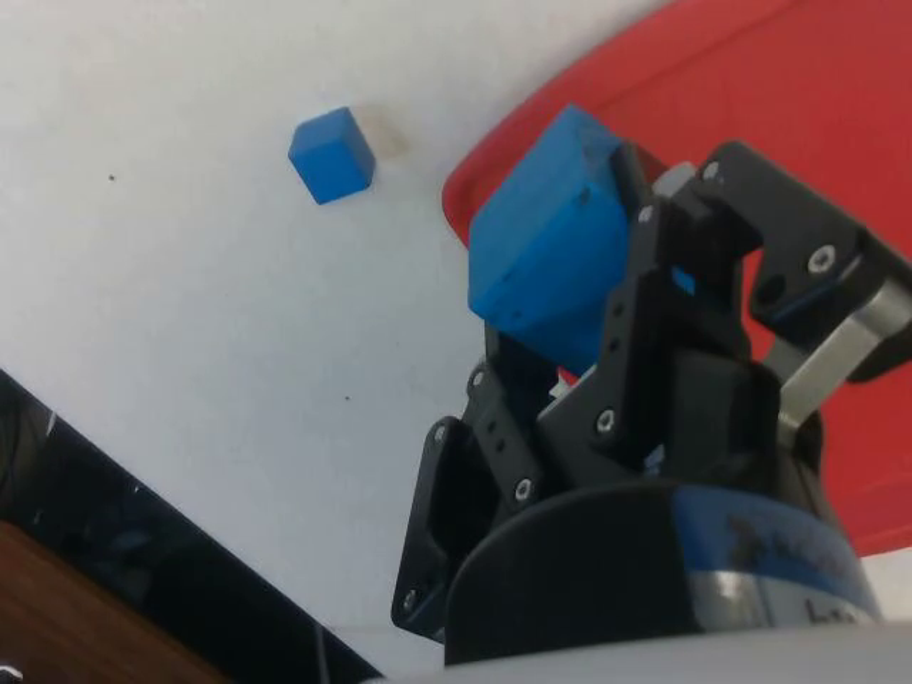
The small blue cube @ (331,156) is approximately 3.5 centimeters in width.
